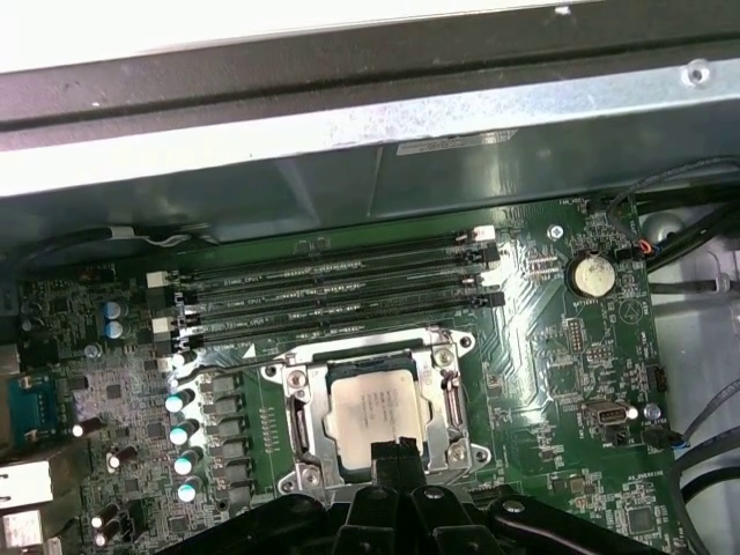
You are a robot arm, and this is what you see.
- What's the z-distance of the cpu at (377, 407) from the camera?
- about 21.2 centimeters
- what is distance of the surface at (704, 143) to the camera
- about 15.8 centimeters
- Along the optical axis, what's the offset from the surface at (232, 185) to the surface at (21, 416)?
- about 6.7 centimeters
